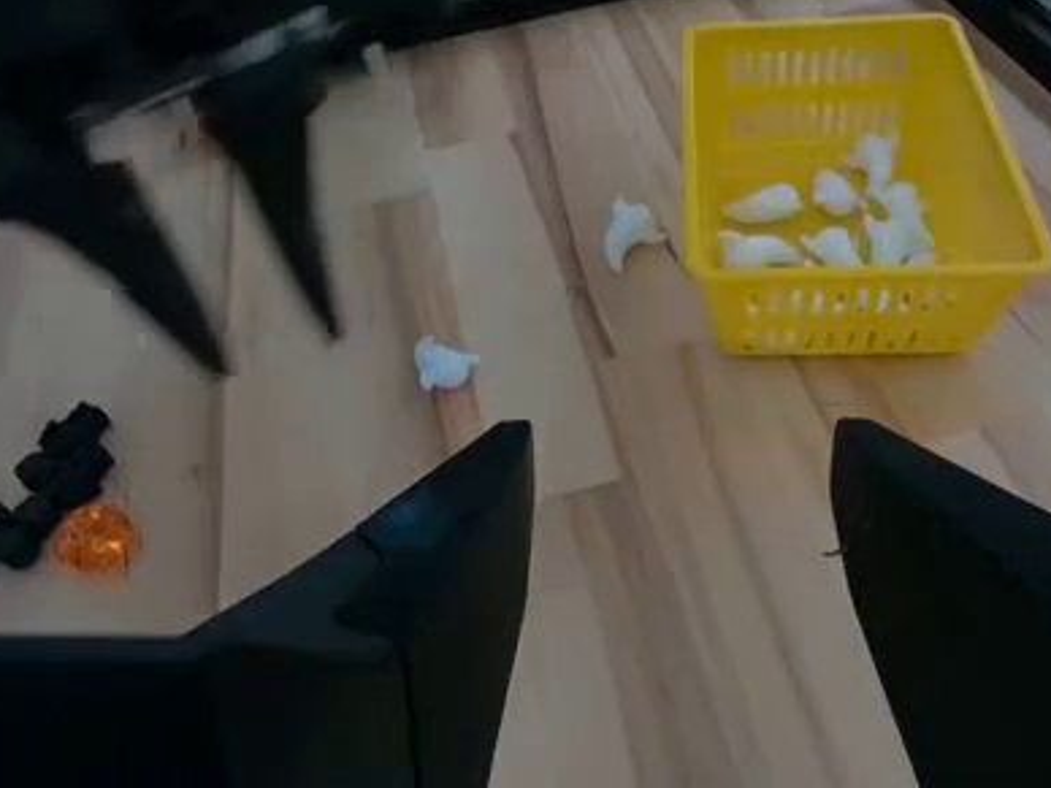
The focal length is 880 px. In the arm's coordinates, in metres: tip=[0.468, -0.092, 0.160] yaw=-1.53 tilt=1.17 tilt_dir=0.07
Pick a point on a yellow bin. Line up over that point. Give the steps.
Yellow bin: at (860, 180)
Spot straight below the gripper: below the image
Error right in the image ≈ 0.091 m
Error up in the image ≈ 0.242 m
Image right, in the arm's axes = (cos(yaw), sin(yaw)) = (cos(-1.53), sin(-1.53)) = (0.041, -0.999)
Image up, in the arm's axes = (-sin(yaw), cos(yaw)) = (0.999, 0.041)
Move = error right · image right + error up · image up = 0.091 · (0.041, -0.999) + 0.242 · (0.999, 0.041) = (0.245, -0.081) m
Goal = tip + move = (0.468, -0.092) + (0.245, -0.081) = (0.713, -0.173) m
Distance to move = √(0.245² + (-0.081)²) = 0.258 m
Lined up to begin with (within 0.02 m)? 0.258 ≥ 0.02, so no
